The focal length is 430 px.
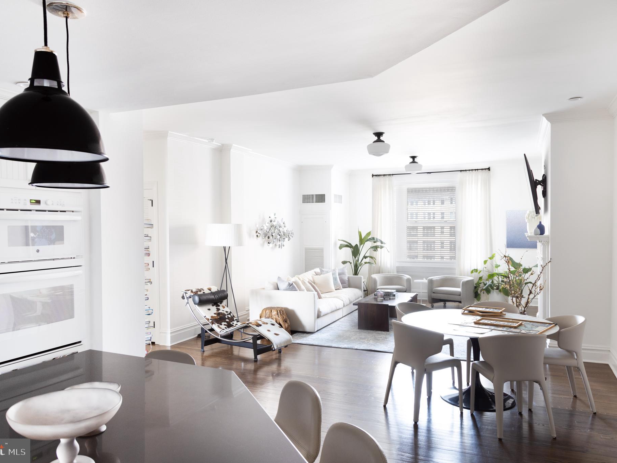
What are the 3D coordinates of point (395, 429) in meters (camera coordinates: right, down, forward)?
(0.65, 1.47, 3.23)

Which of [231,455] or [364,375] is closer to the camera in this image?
[231,455]

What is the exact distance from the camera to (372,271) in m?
9.77

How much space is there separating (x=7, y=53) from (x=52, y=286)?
1617 mm

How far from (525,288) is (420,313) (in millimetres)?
5056

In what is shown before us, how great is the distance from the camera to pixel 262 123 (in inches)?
206

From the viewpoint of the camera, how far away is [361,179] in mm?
10025

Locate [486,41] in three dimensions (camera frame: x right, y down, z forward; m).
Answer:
(1.21, -1.29, 2.96)

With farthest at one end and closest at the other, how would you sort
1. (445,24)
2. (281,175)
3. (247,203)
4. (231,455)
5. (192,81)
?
(281,175)
(247,203)
(192,81)
(445,24)
(231,455)

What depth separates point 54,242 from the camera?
3.18 meters

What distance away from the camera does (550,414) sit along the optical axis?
10.1 ft

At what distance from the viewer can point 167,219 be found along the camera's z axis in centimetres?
556

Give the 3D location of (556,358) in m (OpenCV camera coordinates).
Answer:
(1.99, 1.02, 3.52)

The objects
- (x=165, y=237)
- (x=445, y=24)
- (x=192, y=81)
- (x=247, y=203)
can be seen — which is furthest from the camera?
(x=247, y=203)

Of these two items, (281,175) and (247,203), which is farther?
(281,175)

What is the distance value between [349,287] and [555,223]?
4.43 m

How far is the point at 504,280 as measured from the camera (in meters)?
7.82

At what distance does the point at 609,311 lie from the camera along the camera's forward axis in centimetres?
481

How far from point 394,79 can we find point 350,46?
1.56m

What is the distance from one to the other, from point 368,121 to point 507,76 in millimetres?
1787

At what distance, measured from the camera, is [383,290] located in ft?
25.2

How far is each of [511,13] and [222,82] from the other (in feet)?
5.86
